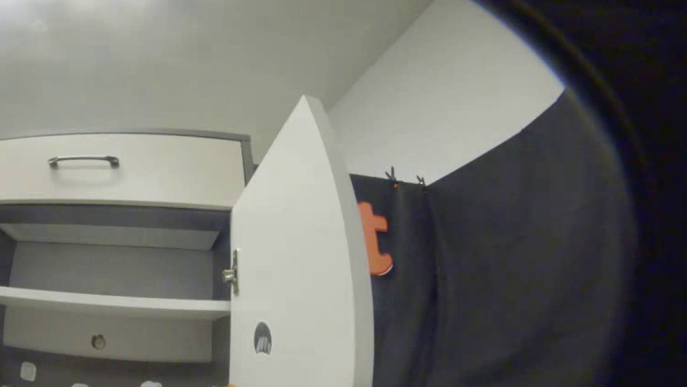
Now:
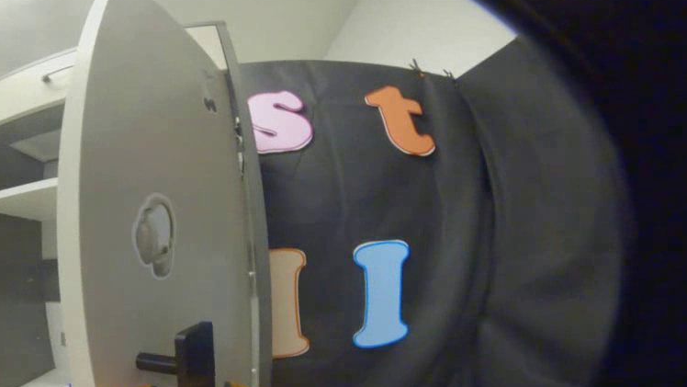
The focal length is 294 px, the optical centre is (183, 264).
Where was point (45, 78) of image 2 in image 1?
[53, 163]
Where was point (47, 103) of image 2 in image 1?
[50, 197]
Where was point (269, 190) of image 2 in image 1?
hidden
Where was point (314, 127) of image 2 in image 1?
hidden
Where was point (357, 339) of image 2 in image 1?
out of view
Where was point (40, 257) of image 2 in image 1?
[2, 343]
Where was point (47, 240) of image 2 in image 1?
[9, 326]
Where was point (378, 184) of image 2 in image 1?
hidden
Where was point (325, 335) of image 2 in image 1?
out of view
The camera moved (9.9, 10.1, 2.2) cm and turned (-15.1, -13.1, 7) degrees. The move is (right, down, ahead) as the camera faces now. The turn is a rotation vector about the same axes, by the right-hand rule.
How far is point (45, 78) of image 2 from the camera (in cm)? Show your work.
Match in image 1: (53, 163)
Lens distortion: too large to triangulate
Depth ≈ 39.1 cm
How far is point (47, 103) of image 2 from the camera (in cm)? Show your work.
Match in image 1: (50, 197)
Lens distortion: too large to triangulate
Depth ≈ 38.9 cm
